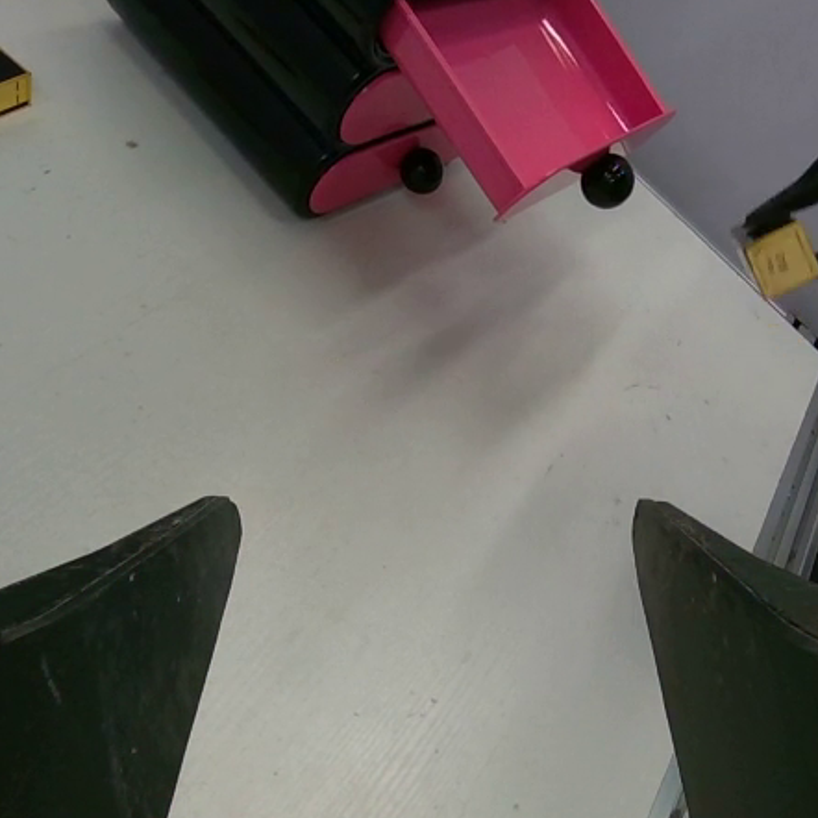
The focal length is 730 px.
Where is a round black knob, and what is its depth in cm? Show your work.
Position in the image: (609, 178)
Endpoints: (583, 194), (631, 170)
Size in pixels = √((631 − 583)² + (194 − 170)²) = 54 px
True size ≈ 2.9 cm
Depth = focal length × true size ÷ size in pixels = 730 × 2.9 ÷ 54 = 39.2 cm
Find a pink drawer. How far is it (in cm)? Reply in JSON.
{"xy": [522, 71], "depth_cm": 43.1}
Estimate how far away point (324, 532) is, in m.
0.38
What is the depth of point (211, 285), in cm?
41.8
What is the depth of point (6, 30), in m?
0.43
